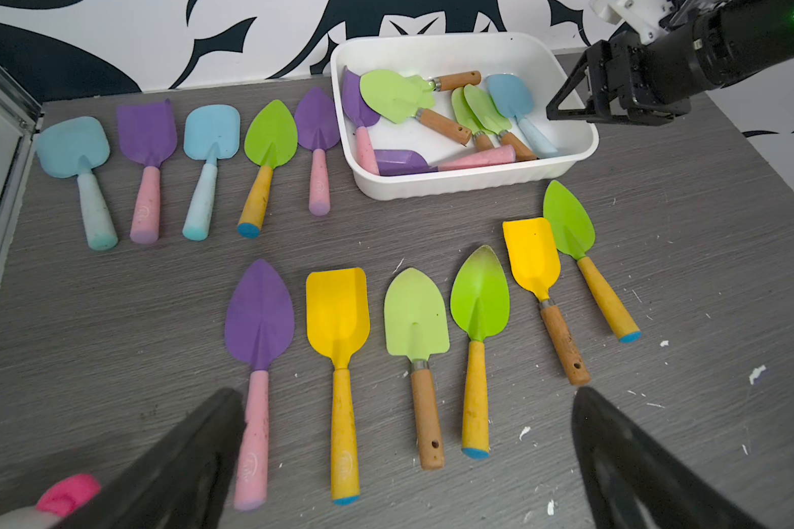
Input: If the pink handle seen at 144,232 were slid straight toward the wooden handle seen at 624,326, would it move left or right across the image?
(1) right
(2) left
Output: 1
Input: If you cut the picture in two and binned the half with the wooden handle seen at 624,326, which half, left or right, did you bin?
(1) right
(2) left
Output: 1
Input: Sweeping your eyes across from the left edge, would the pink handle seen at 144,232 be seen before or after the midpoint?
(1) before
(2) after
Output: 1
